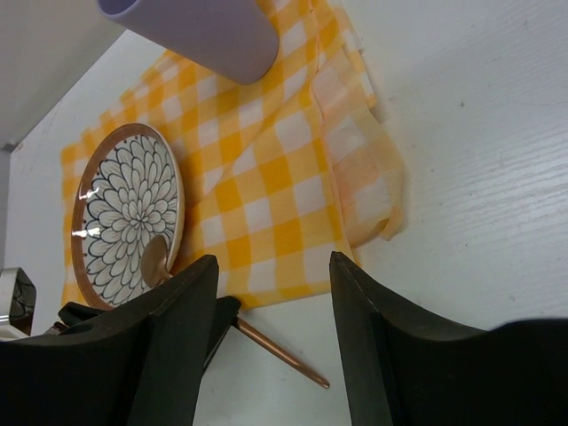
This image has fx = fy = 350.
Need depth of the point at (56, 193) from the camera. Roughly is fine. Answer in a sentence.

The picture puts the point at (56, 193) at a depth of 565 millimeters.

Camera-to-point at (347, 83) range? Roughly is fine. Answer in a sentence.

The depth of the point at (347, 83) is 244 millimeters.

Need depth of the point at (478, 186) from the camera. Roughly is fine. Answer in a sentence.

From where the picture was taken, the point at (478, 186) is about 207 millimeters away.

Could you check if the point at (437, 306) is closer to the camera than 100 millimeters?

no

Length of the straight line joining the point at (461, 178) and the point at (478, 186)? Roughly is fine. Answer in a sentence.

The distance separating the point at (461, 178) and the point at (478, 186) is roughly 11 millimeters.

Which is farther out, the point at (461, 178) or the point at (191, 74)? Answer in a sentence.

Given the point at (461, 178) and the point at (191, 74), the farther one from the lens is the point at (191, 74).

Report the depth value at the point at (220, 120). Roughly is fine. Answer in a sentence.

Looking through the camera, the point at (220, 120) is about 332 millimeters away.

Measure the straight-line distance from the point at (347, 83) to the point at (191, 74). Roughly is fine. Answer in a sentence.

Going straight from the point at (347, 83) to the point at (191, 74) covers 197 millimeters.

